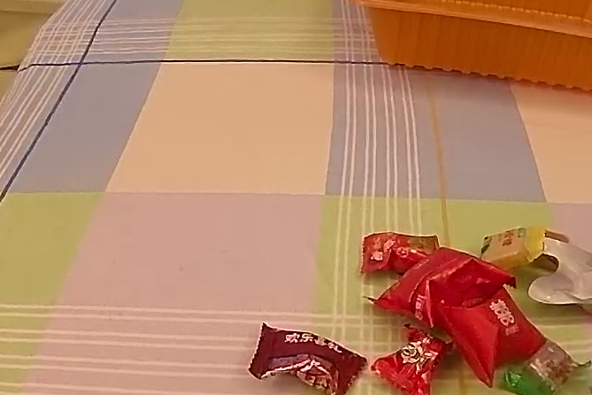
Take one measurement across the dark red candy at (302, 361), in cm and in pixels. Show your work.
Physical span ≈ 5.0 cm
Edge pixels: (257, 345), (355, 380)
Span in pixels = √((355 − 257)² + (380 − 345)²) = 104 px
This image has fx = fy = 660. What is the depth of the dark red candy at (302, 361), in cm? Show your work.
Distance = focal length × physical span / span in pixels = 660 × 5.0 / 104 = 31.7 cm
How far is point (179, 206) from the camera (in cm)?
39.7
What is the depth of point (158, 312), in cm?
33.8
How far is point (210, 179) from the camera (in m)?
0.418
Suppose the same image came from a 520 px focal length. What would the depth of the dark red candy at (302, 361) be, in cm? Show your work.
Distance = focal length × physical span / span in pixels = 520 × 5.0 / 104 = 25.0 cm
